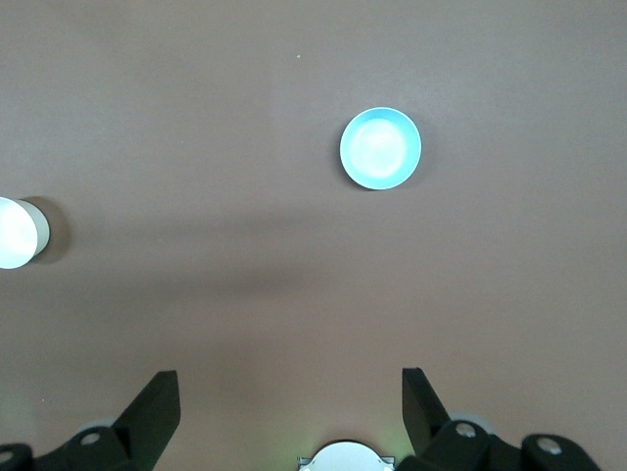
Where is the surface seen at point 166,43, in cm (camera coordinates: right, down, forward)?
(-23.5, -30.3, 58.9)

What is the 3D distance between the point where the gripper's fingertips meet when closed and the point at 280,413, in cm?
62.8

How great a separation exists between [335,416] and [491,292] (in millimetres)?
368

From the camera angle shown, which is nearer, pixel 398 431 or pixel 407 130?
pixel 407 130

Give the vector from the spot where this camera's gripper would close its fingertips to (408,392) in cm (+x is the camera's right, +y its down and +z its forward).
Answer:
(4.5, -0.3, -2.4)

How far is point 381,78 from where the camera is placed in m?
0.587

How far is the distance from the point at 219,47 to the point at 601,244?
0.698 meters

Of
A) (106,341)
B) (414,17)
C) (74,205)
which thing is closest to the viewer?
(414,17)

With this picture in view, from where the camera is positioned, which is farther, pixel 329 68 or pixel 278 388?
pixel 278 388

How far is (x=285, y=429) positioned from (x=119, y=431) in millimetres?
692

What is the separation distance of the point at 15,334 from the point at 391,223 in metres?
0.731

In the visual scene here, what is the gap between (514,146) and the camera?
1.969ft

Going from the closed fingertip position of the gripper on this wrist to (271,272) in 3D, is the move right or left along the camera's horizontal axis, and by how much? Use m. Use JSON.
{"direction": "left", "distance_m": 0.066}

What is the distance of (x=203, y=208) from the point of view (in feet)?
2.113

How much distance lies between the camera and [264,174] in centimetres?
62.7

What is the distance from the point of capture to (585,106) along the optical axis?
0.583 meters

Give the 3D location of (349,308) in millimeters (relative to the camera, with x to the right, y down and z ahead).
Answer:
(59, 126, 671)

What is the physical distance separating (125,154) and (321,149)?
32.8 centimetres

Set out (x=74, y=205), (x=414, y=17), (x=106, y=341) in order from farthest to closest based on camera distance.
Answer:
(x=106, y=341) > (x=74, y=205) > (x=414, y=17)

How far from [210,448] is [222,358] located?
204 millimetres

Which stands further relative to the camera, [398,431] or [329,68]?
[398,431]

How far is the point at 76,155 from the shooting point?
634 millimetres

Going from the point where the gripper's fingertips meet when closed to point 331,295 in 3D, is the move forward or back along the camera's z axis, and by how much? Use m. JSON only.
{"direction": "forward", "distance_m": 0.504}

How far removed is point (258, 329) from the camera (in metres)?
0.687

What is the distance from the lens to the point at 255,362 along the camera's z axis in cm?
70.3

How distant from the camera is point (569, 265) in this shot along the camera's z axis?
63.6 cm

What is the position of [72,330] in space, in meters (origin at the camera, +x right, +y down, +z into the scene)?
(-0.458, 0.175, 0.705)
